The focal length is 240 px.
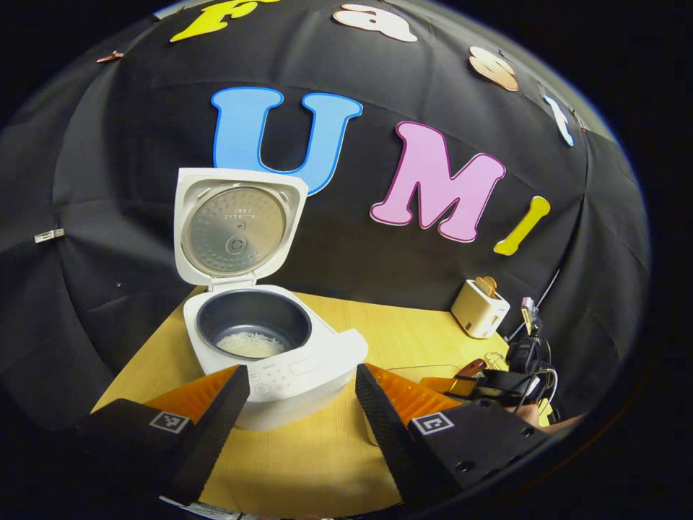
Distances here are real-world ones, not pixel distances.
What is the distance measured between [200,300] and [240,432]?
0.28 meters

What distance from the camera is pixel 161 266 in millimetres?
558

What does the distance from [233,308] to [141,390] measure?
282 millimetres

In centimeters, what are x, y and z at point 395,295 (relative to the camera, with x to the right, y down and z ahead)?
(16.8, 13.3, 75.4)

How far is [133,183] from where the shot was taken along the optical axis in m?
0.39

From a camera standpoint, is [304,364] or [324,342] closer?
[304,364]

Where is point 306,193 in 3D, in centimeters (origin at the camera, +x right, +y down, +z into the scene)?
(-7.2, -14.4, 41.7)

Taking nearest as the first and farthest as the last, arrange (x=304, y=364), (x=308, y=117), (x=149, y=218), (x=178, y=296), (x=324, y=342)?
(x=304, y=364) → (x=324, y=342) → (x=308, y=117) → (x=149, y=218) → (x=178, y=296)

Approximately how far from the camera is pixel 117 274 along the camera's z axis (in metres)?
0.44

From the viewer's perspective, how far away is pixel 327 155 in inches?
17.96

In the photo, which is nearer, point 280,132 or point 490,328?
point 280,132

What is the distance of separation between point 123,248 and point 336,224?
2.086 feet

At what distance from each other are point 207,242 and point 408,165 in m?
0.46

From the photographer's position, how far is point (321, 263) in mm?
642

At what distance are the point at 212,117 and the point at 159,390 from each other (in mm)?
652

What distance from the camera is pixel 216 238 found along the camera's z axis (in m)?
0.35

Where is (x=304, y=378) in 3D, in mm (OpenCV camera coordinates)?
(-43, 158, 237)

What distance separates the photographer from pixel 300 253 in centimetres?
61.1

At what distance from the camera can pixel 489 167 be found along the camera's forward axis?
47.9 cm

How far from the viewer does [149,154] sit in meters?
0.36

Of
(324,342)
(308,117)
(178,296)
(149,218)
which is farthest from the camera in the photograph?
(178,296)

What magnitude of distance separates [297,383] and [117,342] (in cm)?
72.8

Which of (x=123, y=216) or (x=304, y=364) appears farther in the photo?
(x=123, y=216)
